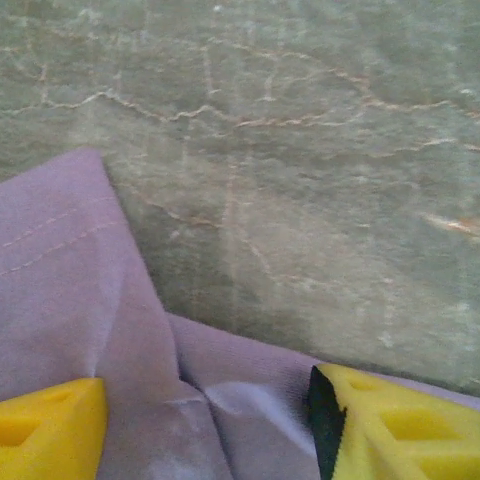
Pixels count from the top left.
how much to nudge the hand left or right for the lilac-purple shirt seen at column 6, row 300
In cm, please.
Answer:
Probably 5.5 cm to the left.
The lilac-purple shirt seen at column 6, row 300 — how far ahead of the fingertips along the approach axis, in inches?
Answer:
0.8 in from the fingertips.
